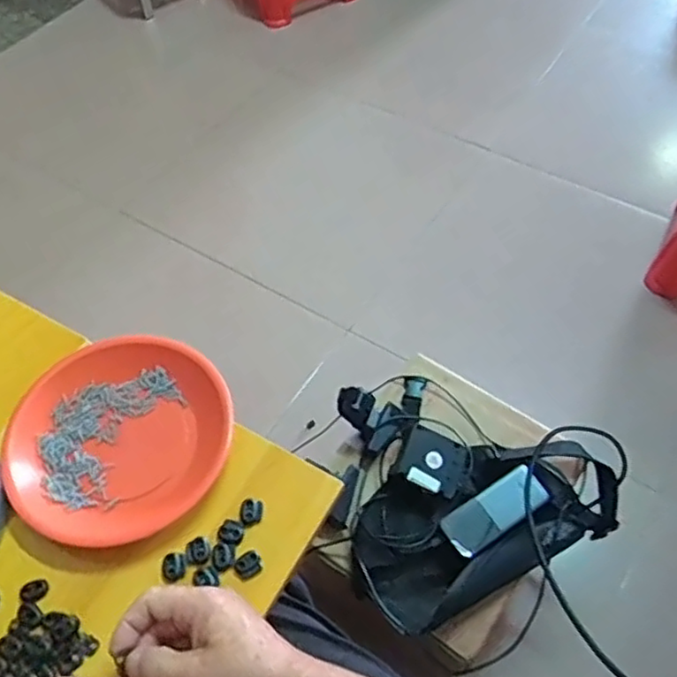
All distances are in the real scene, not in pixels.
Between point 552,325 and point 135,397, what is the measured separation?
114.4cm

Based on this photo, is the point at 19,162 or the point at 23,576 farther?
the point at 19,162

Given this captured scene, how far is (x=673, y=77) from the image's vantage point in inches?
72.76

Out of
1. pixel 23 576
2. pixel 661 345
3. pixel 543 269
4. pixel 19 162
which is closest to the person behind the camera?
pixel 23 576

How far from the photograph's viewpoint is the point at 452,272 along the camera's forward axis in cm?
167.4

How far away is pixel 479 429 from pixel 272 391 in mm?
802

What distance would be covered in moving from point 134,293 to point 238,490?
128.0 centimetres

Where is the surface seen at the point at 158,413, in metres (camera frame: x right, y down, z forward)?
(-0.168, 0.070, 0.622)

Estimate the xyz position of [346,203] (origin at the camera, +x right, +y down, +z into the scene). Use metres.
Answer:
(0.022, -0.346, 1.705)

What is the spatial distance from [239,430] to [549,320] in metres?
1.114

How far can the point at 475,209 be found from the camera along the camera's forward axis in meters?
1.557

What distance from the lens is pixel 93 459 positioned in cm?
59.5

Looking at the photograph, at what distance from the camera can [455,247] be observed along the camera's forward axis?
1.634 metres

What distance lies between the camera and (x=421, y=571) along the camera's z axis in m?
0.798

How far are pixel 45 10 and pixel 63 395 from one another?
6.460 ft

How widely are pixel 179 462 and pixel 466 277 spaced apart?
3.928 ft

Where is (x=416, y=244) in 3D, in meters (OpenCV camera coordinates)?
(0.198, -0.238, 1.682)

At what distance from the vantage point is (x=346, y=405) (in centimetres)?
87.5

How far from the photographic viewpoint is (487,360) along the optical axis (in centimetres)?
167.0

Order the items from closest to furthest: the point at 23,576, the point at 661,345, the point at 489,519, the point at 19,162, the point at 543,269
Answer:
1. the point at 23,576
2. the point at 489,519
3. the point at 661,345
4. the point at 543,269
5. the point at 19,162

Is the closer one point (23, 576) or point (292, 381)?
point (23, 576)

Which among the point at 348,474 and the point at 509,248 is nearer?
the point at 348,474

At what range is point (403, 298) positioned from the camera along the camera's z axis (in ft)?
5.750
